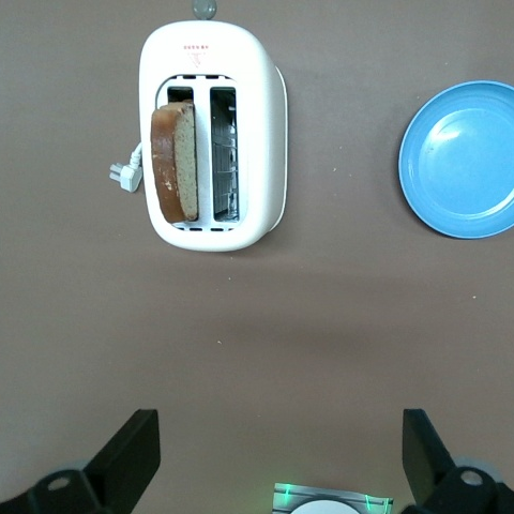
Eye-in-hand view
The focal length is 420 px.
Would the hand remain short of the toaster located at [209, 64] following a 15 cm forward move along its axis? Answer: yes
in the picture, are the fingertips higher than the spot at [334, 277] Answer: No.
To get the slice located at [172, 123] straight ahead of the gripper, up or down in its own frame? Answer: In gripper coordinates, the vertical direction toward the slice located at [172, 123] is up.
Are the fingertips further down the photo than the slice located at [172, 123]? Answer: Yes.
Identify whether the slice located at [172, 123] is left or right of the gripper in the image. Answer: That's left.
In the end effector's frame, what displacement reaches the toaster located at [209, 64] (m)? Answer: It's 0.083 m left, 0.226 m up and 0.241 m forward in the gripper's frame.
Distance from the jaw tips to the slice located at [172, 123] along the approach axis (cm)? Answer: About 18.9 cm along the axis.
